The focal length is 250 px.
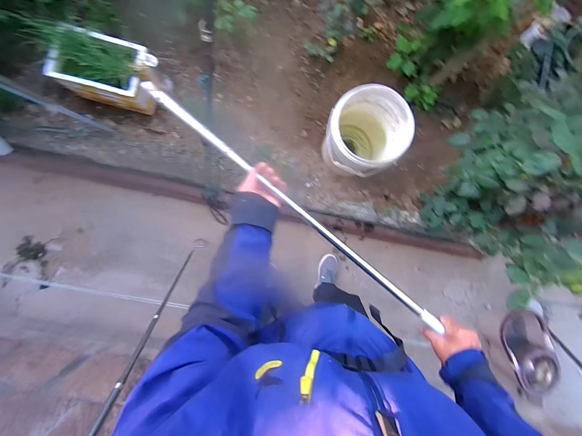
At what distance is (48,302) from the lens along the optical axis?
1.237 meters

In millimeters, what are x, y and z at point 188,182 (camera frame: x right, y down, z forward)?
(-488, -168, 1209)

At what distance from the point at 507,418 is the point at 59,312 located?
5.644 ft

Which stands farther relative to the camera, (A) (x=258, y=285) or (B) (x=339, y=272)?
(B) (x=339, y=272)

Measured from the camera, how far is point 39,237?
1209 millimetres

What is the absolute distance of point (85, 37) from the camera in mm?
887

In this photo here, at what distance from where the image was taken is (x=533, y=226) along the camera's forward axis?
0.827 metres

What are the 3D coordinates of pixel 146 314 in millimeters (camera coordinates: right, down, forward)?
(-699, 468, 1233)

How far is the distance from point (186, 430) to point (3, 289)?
1605mm

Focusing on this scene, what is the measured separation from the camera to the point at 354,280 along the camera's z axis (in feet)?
4.223

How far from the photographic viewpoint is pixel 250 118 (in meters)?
1.266

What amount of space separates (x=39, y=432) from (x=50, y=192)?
100.5 cm

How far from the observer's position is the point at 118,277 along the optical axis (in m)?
1.310

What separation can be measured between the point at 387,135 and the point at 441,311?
3.602ft

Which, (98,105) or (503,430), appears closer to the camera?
(503,430)

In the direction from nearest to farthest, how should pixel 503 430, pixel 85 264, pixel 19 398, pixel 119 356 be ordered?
pixel 503 430 < pixel 19 398 < pixel 119 356 < pixel 85 264

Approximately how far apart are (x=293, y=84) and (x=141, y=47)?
680 millimetres

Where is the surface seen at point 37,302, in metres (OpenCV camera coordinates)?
(-1.212, 0.403, 1.218)

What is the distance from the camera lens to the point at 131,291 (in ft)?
4.262

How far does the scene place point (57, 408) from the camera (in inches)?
33.58

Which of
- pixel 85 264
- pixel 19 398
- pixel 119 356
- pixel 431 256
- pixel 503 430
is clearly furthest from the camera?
pixel 431 256

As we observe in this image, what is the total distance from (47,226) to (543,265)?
6.484 feet

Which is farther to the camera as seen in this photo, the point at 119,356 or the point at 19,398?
the point at 119,356
